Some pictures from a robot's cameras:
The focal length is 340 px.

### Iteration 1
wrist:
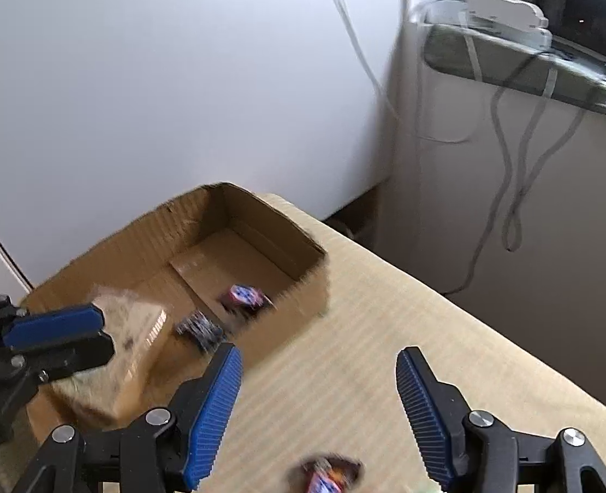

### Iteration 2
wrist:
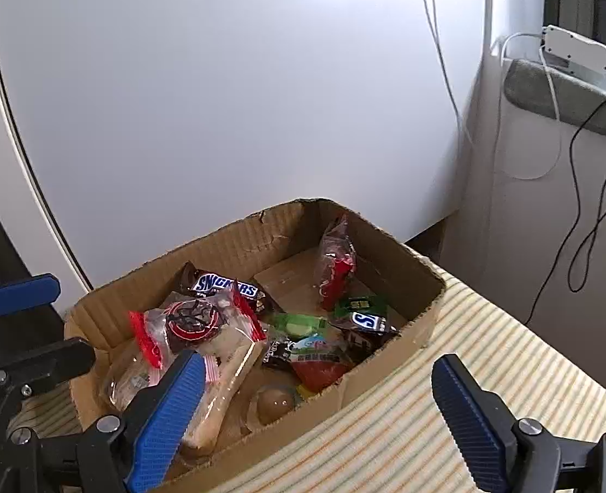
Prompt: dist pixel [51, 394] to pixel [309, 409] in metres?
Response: about 0.248 m

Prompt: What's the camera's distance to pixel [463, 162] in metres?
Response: about 0.548 m

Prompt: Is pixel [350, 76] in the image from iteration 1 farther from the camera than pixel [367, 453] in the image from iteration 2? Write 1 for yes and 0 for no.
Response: 1

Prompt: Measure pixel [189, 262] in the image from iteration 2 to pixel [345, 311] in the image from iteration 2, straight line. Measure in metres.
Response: about 0.140 m

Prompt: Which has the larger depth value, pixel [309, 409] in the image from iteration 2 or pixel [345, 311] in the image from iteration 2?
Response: pixel [345, 311] in the image from iteration 2

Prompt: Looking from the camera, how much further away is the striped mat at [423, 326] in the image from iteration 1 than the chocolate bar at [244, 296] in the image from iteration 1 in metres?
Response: about 0.042 m

